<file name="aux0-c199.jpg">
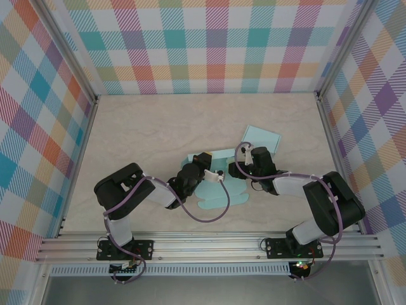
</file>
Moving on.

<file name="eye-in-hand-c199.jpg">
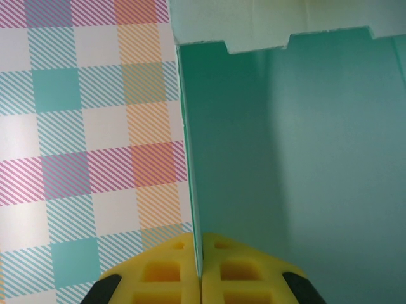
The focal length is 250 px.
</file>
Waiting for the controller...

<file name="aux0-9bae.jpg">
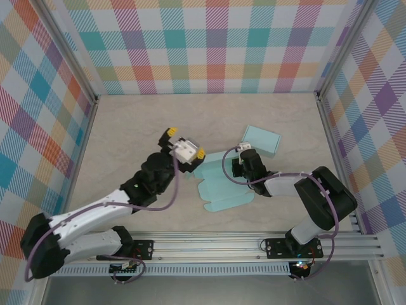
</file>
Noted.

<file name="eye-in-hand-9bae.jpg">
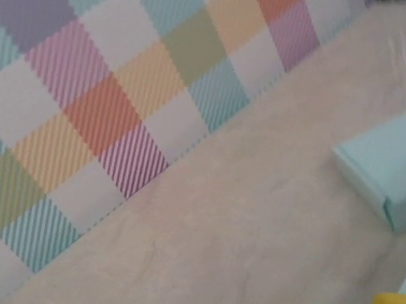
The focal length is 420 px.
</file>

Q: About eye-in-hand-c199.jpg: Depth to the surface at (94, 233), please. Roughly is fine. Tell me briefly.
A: It's about 20 inches away.
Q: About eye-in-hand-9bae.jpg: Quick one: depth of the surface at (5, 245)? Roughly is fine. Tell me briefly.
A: About 22 inches from the camera.
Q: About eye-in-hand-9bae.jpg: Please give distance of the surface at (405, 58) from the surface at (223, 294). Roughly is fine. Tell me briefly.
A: Around 16 inches.
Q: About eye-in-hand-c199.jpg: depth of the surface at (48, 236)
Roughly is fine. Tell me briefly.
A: I'd estimate 19 inches.
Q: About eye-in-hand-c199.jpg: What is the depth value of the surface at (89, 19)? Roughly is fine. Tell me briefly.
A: About 21 inches from the camera.
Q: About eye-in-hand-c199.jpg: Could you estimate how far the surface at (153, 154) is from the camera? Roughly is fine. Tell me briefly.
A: Estimated at 21 inches.
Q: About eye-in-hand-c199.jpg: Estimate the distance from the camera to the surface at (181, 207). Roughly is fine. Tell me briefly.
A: That's 21 inches.
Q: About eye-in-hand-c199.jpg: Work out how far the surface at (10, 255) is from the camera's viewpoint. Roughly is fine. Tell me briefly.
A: Roughly 19 inches from the viewpoint.
